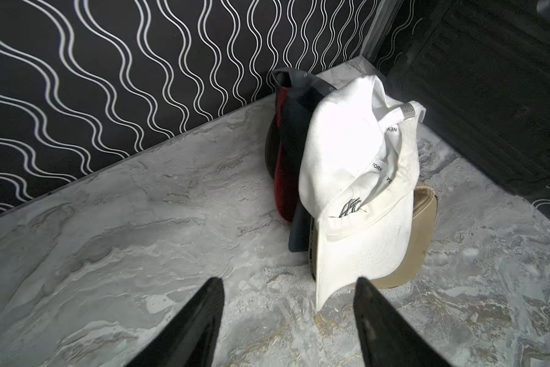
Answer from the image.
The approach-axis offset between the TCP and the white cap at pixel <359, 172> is 11.7 cm.
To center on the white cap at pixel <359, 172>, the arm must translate right.
